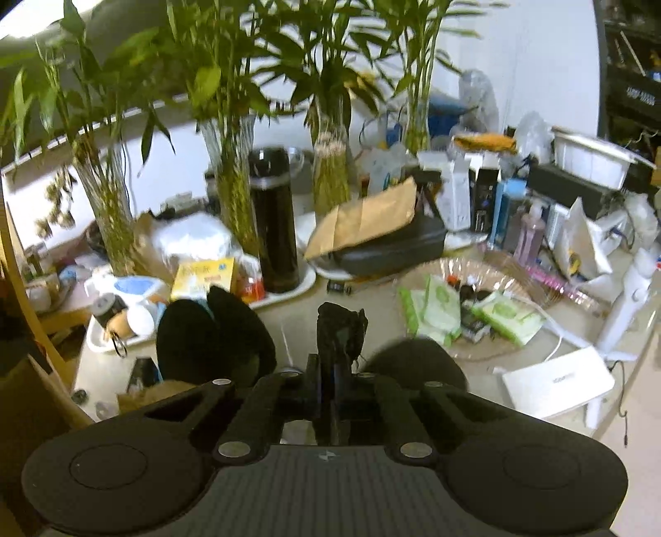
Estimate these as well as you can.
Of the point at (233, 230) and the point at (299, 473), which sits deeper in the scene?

Of the point at (233, 230) and the point at (299, 473), the one farther from the camera is the point at (233, 230).

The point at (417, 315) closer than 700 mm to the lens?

Yes

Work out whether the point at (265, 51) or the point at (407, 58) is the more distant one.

From the camera's viewpoint, the farther of the point at (265, 51) and the point at (407, 58) is the point at (407, 58).

